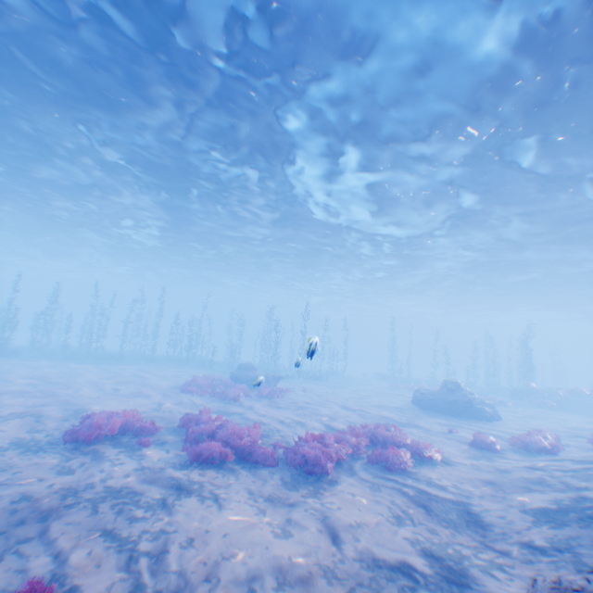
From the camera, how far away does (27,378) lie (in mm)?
17047

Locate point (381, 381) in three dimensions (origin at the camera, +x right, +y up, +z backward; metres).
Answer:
(10.53, -10.53, -36.81)

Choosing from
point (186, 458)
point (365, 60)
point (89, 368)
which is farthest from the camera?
point (89, 368)

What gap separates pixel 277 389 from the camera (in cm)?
1948

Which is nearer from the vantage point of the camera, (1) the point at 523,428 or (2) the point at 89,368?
(1) the point at 523,428

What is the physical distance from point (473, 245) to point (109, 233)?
111 ft

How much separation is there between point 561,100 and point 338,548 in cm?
1504

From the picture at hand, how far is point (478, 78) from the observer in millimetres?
9852

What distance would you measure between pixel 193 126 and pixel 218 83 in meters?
3.00

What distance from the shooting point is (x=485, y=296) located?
136 ft

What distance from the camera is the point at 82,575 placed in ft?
13.7

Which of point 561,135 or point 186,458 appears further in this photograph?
point 561,135

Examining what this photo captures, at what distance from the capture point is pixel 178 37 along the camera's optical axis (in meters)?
9.49

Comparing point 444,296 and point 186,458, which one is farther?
point 444,296

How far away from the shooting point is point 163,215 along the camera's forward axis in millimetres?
24156

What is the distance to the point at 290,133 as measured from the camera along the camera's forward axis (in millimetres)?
13336

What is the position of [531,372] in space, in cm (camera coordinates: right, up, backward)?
(2313, -744, -2920)

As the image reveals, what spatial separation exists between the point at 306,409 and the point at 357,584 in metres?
12.0

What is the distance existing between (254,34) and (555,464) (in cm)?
1625

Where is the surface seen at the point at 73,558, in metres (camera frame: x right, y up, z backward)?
(-3.36, -3.94, -4.46)

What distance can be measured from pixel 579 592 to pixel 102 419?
35.0 feet

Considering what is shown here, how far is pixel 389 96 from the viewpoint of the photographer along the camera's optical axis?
1091 cm

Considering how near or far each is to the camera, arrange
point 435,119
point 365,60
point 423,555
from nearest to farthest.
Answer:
point 423,555, point 365,60, point 435,119
